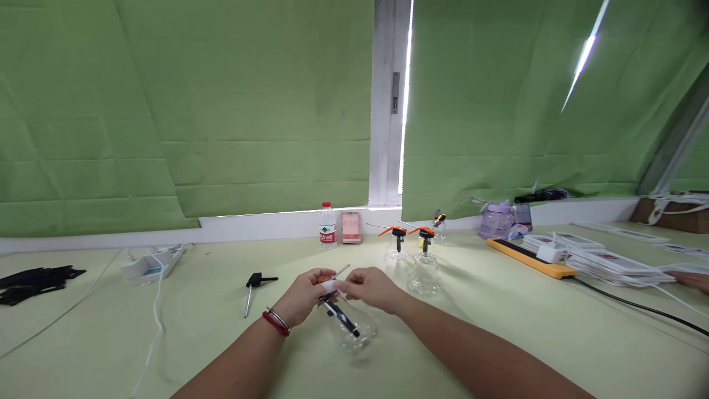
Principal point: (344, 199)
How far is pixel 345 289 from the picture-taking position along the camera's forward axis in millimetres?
302

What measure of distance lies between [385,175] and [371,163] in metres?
0.09

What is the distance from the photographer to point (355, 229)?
69.8cm

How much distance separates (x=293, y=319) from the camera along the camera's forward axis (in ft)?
0.90

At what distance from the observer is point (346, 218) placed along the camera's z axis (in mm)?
702

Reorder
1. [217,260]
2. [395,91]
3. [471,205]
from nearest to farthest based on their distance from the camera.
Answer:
1. [217,260]
2. [395,91]
3. [471,205]

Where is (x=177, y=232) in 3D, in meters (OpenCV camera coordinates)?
(-0.691, 0.182, 0.734)

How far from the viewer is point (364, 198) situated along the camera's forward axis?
731 millimetres

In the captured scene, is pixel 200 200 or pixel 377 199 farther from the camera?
pixel 377 199

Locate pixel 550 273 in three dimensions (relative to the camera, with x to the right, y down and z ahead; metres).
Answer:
(0.555, 0.265, 0.476)

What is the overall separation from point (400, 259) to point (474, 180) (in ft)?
1.82

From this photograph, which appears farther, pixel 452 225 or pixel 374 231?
pixel 452 225

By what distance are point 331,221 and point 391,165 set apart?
16.24 inches

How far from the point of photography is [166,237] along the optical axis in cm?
73.5

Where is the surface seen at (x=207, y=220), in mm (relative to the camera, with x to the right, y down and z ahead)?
(-550, 113, 711)

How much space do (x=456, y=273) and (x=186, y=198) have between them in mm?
936

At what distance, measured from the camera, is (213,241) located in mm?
717

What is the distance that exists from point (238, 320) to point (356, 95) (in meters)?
0.85

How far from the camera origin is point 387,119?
70.1cm

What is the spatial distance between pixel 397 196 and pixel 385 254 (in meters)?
0.36

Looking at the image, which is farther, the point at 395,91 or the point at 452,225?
the point at 452,225

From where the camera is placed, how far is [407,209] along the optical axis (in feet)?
2.48

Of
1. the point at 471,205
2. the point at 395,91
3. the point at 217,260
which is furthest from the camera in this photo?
the point at 471,205
